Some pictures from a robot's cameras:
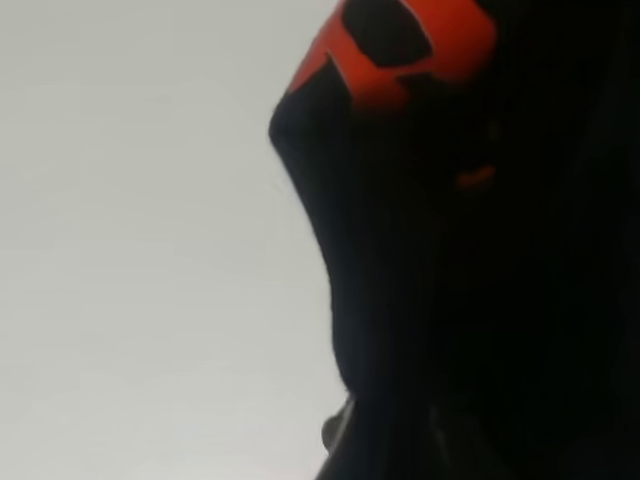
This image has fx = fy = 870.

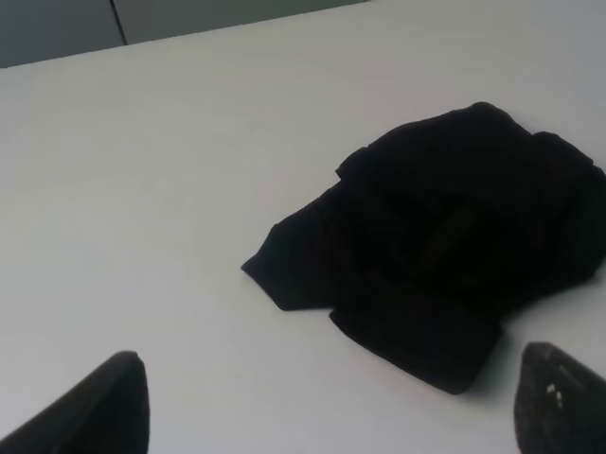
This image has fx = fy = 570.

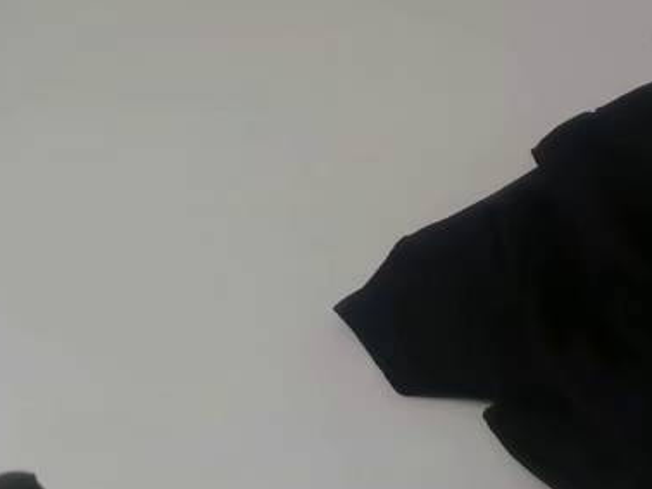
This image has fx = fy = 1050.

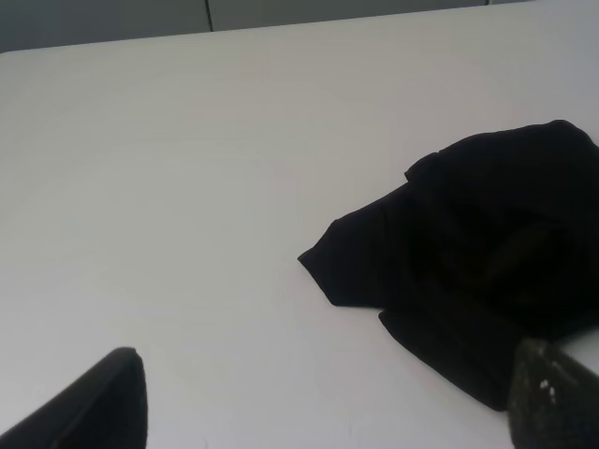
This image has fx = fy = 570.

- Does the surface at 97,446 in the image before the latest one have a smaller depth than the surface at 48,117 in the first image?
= yes
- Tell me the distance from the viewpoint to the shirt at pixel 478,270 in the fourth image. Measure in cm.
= 39.2
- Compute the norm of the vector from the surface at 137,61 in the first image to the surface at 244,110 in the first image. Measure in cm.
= 7.4
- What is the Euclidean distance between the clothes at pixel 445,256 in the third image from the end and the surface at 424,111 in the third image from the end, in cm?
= 23.6
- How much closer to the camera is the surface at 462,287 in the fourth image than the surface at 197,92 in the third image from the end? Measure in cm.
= 21.1
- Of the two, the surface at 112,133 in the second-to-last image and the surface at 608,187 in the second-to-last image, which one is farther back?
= surface at 112,133 in the second-to-last image
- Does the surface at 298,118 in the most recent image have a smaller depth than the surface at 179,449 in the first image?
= no
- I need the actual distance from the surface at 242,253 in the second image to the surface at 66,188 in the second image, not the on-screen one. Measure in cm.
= 17.9
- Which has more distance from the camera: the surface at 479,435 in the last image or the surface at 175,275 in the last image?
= surface at 175,275 in the last image
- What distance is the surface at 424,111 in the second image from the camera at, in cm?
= 57.3
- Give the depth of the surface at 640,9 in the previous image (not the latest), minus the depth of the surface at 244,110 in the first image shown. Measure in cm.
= 9.7
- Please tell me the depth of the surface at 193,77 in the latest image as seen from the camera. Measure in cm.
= 61.8
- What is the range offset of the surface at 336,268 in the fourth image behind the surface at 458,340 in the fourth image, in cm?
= 6.2
